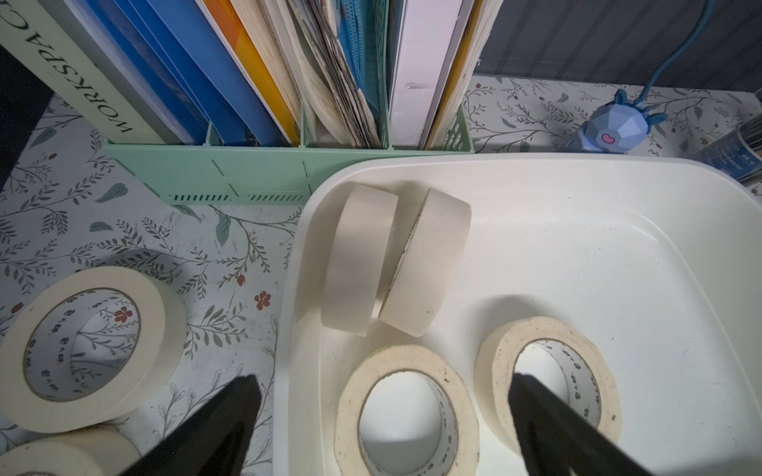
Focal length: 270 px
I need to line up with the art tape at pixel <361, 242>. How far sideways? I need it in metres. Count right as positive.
-0.013
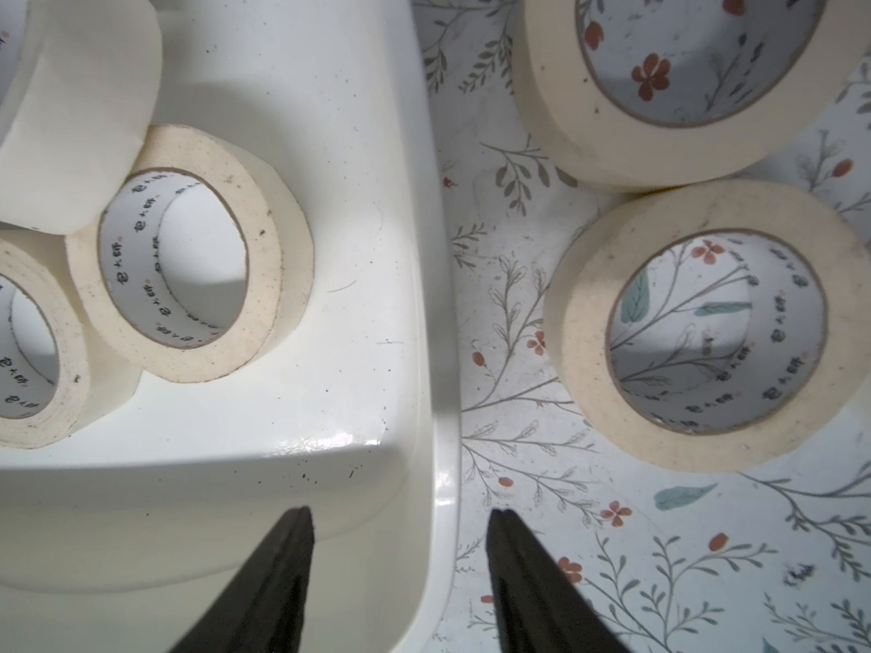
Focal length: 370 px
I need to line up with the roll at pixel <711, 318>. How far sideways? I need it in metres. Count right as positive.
+0.151
